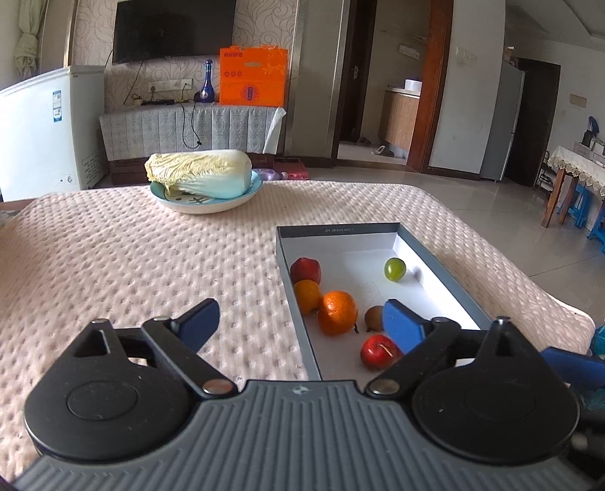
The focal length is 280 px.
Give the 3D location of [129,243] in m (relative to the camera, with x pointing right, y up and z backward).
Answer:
(-0.239, -0.010, -0.341)

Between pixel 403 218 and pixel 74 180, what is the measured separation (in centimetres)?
182.0

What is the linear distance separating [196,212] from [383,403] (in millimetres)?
406

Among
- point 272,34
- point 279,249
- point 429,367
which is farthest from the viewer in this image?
point 272,34

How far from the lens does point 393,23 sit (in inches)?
105.11

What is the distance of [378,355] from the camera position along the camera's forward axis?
20.1cm

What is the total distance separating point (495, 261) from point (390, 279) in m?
0.226

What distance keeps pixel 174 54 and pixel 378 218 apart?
1.933 metres

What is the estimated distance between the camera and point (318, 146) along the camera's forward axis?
85.99 inches

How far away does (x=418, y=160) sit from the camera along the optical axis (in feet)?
8.311

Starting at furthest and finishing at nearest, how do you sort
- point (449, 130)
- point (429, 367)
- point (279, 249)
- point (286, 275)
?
point (449, 130) → point (279, 249) → point (286, 275) → point (429, 367)

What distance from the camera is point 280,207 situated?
1.560ft

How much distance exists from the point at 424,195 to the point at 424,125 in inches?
86.19

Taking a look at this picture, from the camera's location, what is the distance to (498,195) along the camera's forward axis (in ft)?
8.069

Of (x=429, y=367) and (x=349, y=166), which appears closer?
(x=429, y=367)

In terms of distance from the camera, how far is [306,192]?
1.785 ft

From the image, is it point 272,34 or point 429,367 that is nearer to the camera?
point 429,367

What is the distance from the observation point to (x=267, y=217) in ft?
1.453

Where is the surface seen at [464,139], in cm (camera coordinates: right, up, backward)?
(166.9, 99.5, -243.4)

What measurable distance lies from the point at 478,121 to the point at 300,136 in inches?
75.73

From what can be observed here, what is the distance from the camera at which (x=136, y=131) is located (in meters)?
1.471

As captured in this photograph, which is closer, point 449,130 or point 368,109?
point 449,130

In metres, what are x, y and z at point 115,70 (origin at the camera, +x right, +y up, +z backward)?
(-1.401, 1.248, -1.496)
